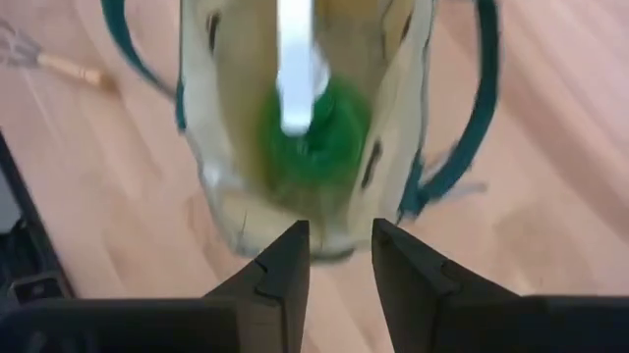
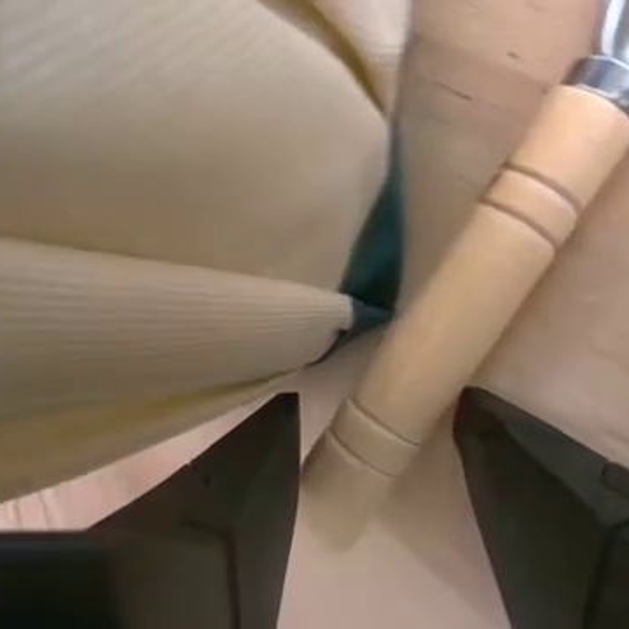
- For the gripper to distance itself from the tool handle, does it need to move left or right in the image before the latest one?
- Right.
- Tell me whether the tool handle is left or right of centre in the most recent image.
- Right.
